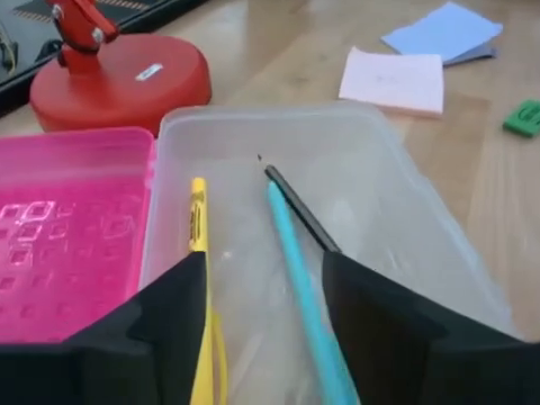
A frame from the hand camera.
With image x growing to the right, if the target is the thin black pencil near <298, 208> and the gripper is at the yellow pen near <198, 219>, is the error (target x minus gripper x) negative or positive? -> positive
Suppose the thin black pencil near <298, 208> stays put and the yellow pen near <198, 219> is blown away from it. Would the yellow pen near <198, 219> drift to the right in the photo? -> no
